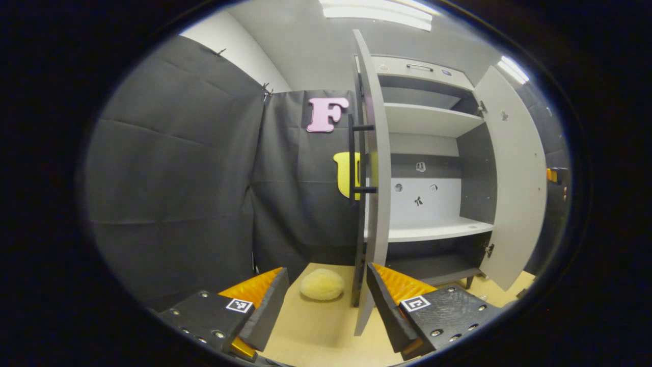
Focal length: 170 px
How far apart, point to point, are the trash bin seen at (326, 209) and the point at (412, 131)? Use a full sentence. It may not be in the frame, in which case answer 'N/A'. N/A
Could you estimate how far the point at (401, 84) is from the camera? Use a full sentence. Seen from the camera, the point at (401, 84) lies at a depth of 483mm.
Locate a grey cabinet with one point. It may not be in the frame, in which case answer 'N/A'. (433, 122)
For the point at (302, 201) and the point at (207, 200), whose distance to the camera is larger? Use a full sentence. Seen from the camera, of the point at (302, 201) and the point at (207, 200) the further one is the point at (302, 201).
